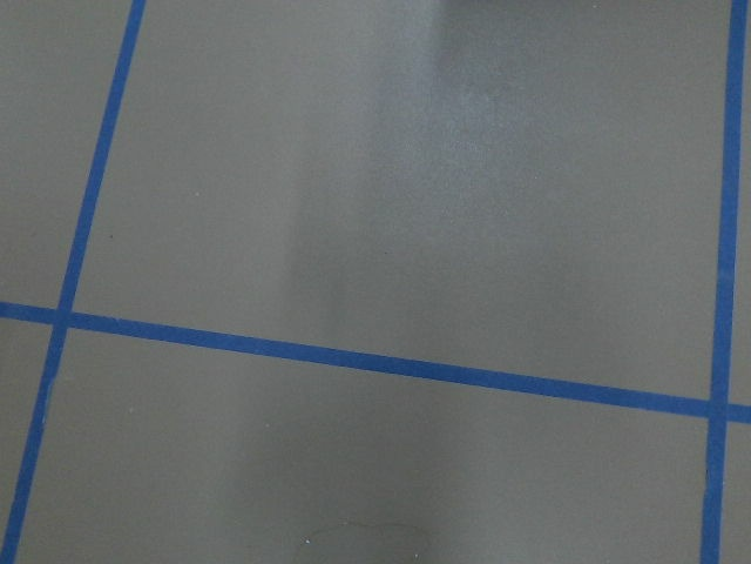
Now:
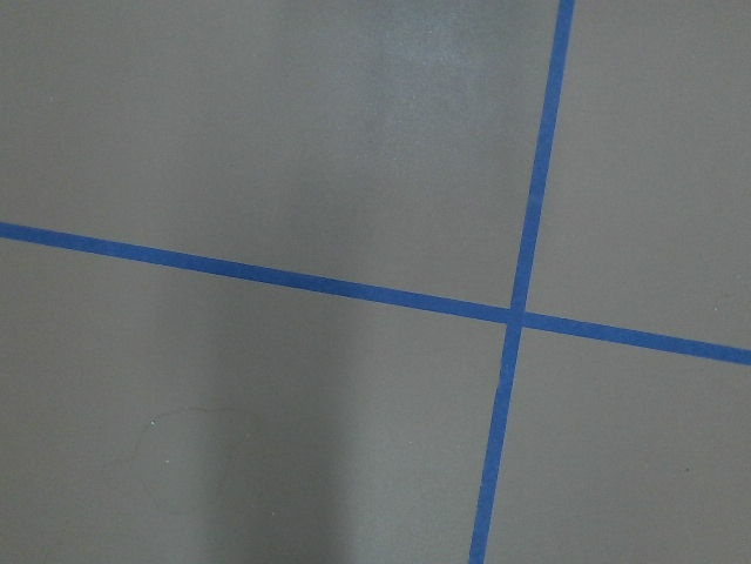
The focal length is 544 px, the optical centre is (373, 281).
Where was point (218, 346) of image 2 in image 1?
[379, 451]
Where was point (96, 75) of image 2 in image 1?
[243, 166]
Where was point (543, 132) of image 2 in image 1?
[727, 201]
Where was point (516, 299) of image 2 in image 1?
[716, 389]
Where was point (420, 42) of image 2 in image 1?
[581, 114]
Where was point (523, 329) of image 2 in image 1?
[728, 423]
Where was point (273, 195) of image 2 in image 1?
[433, 282]
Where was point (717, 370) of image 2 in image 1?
out of view
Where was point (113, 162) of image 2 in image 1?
[261, 254]
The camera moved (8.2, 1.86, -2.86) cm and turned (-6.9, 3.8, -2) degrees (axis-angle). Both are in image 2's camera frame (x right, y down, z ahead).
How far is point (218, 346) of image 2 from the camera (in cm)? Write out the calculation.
In image 1: (379, 451)
Lens distortion: small
Without the rotation = (379, 451) rotated by (6.9, -3.8, 2) degrees = (339, 381)
Parallax in x = 339 - 218 = 121 px
Pixels from centre = 339 - 373 = -34 px
Depth = (focal length * move right - pixels from centre * move ahead) / parallax = (544 * 8.2 - (-34) * (-2.86)) / 121 = (4460.8 - 97.24) / 121 = 4363.56 / 121 = 36.1 cm
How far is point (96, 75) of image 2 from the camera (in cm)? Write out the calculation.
In image 1: (243, 166)
Lens distortion: small
Without the rotation = (243, 166) rotated by (6.9, -3.8, 2) degrees = (204, 87)
Parallax in x = 204 - 96 = 108 px
Pixels from centre = 204 - 373 = -169 px
Depth = (focal length * move right - pixels from centre * move ahead) / parallax = (544 * 8.2 - (-169) * (-2.86)) / 108 = (4460.8 - 483.34) / 108 = 3977.46 / 108 = 36.8 cm
